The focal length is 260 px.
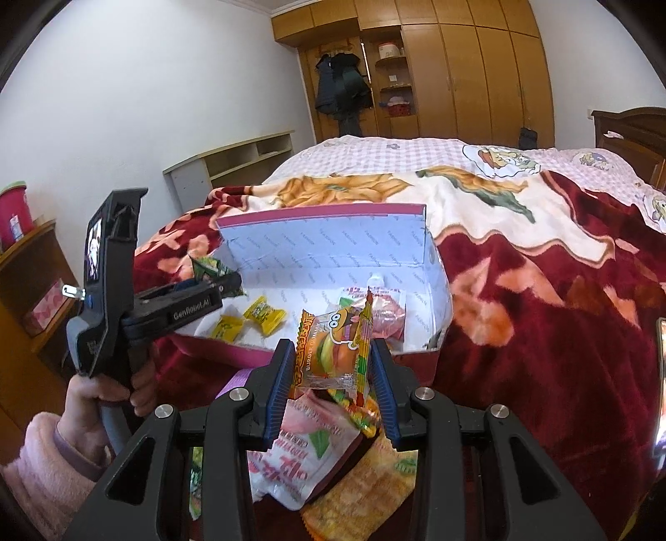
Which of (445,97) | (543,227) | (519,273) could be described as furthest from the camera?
(445,97)

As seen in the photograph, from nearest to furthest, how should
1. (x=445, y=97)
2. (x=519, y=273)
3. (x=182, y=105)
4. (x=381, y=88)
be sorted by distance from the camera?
1. (x=519, y=273)
2. (x=182, y=105)
3. (x=445, y=97)
4. (x=381, y=88)

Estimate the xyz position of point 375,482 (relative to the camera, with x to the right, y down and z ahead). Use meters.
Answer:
(0.024, 0.118, 0.113)

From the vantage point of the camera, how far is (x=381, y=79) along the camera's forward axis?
7.782ft

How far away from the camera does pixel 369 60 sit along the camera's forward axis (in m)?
2.233

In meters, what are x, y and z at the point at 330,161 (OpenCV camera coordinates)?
(-0.015, -0.474, 0.951)

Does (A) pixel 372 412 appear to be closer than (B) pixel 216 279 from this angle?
Yes

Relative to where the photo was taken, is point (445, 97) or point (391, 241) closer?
point (391, 241)

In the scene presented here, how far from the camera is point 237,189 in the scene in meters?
0.701

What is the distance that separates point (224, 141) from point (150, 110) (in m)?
0.738

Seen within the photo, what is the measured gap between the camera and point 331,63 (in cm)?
230.3

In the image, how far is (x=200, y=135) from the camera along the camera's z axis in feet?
4.884

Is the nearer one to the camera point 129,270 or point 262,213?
point 129,270

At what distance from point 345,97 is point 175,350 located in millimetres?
3197

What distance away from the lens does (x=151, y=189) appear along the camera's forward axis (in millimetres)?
1225

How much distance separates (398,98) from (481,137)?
3.462 feet

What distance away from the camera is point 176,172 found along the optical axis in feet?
4.232

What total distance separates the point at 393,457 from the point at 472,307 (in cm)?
17.4

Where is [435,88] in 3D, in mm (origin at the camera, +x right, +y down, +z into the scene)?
(1022, -1942, 1901)

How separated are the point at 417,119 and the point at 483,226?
2534 millimetres

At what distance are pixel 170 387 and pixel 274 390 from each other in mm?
205

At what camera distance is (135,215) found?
129 millimetres

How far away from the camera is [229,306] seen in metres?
0.308
